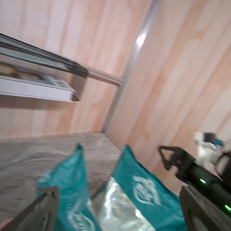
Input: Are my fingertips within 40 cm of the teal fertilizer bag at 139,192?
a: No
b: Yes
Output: b
